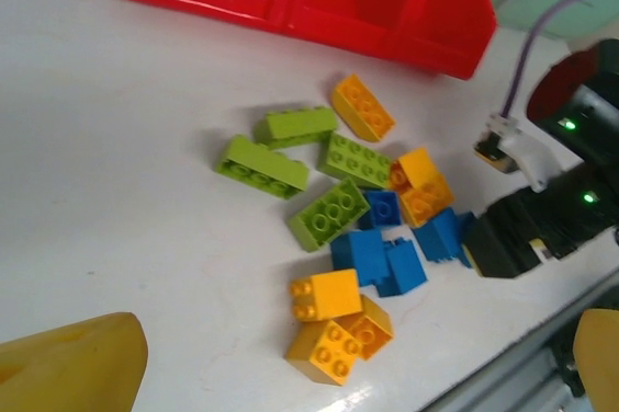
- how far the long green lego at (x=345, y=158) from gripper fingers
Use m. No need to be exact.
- Approx. 0.28 meters.
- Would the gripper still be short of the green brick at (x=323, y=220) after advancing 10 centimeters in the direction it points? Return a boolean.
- True
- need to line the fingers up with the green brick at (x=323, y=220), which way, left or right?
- Left.
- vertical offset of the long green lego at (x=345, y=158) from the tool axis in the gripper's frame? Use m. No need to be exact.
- Down 0.08 meters.
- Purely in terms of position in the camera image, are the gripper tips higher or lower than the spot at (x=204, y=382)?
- Higher.
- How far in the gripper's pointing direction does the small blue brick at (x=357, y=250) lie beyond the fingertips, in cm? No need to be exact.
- Approx. 21 centimeters.
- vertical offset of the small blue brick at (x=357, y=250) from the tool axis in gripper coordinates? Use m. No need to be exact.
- Down 0.13 meters.
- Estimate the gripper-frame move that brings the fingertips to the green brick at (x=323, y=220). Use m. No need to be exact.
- Left 0.03 meters / down 0.11 meters / forward 0.22 meters.
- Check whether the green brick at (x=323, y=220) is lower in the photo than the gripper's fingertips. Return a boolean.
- False.
